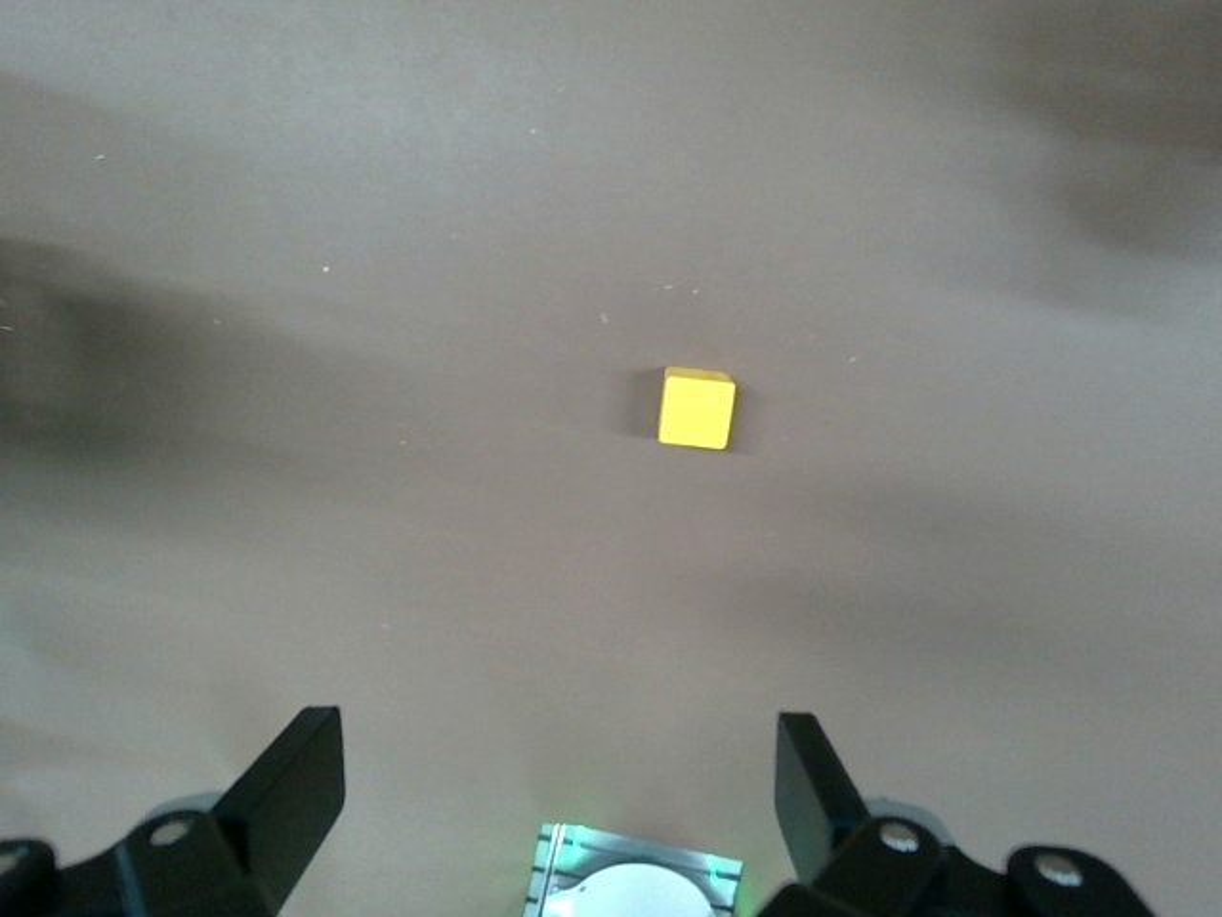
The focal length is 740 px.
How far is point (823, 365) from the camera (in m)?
0.57
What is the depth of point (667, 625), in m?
0.64
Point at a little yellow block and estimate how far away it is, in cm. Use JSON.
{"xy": [697, 396], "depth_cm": 53.4}
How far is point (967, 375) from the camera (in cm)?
56.4
